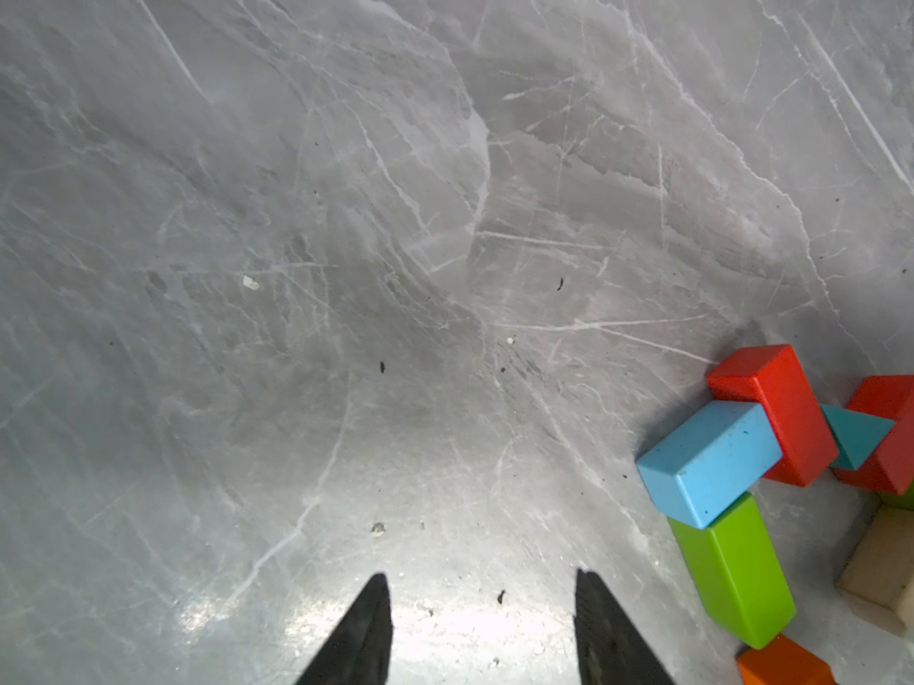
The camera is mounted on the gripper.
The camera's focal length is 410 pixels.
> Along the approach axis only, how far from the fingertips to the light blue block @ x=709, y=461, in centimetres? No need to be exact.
8 cm
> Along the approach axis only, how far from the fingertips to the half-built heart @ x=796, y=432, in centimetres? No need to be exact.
10 cm
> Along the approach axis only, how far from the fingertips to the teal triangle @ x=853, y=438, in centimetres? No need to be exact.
10 cm
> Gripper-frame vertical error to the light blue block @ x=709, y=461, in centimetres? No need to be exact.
3 cm down
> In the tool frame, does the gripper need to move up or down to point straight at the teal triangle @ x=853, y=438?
down
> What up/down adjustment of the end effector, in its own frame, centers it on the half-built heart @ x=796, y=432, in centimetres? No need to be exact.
3 cm down
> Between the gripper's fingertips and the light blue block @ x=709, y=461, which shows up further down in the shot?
the gripper's fingertips
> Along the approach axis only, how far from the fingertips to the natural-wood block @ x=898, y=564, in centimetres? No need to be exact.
9 cm
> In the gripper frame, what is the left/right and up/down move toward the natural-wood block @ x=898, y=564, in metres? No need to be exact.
0.22 m right / 0.11 m down
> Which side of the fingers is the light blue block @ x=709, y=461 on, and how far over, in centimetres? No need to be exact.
9 cm right
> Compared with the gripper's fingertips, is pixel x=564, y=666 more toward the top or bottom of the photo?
bottom
